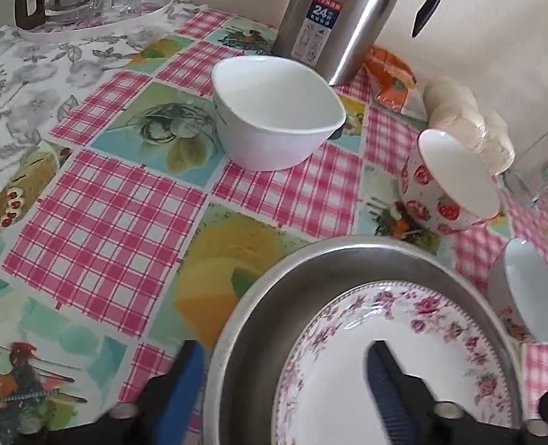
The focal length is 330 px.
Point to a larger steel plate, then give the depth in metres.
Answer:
(241,430), 0.122 metres

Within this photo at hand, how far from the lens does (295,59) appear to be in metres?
0.40

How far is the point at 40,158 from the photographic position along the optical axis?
0.759ft

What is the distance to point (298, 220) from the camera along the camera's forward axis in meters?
0.27

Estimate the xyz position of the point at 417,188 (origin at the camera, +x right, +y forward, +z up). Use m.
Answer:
(0.133, 0.287, 0.034)

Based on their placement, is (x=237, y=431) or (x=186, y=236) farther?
(x=186, y=236)

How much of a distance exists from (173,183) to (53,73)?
241 mm

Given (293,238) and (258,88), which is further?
(258,88)

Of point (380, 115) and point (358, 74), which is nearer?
point (380, 115)

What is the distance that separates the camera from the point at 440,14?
0.41 metres

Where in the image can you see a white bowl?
(274, 120)

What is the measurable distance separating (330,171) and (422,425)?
27.3 cm

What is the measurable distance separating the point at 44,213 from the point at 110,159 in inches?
2.83

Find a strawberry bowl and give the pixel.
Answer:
(445, 184)

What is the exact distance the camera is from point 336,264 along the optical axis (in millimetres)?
192

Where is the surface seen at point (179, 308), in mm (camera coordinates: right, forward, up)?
(-62, 202, -54)

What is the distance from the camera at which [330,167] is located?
0.32 meters

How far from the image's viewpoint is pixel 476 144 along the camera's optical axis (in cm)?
39.4

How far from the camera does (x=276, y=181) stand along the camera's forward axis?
289 millimetres

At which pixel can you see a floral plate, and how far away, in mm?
(445, 377), 194 mm

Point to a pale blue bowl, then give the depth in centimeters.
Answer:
(531, 302), 26.7 centimeters

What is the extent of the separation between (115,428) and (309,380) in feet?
0.41
